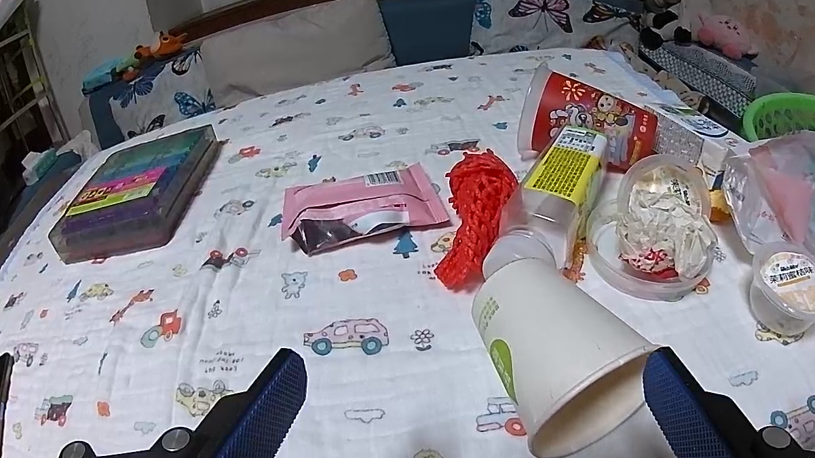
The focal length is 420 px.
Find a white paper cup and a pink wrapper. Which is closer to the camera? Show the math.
White paper cup: pixel (568, 361), depth ≈ 15.4 cm
Pink wrapper: pixel (323, 215), depth ≈ 29.6 cm
Depths: 15.4 < 29.6
Closer: white paper cup
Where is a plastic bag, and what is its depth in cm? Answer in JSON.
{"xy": [775, 184], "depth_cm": 24.0}
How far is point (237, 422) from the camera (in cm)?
7.2
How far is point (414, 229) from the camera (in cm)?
32.0
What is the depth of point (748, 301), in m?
0.238
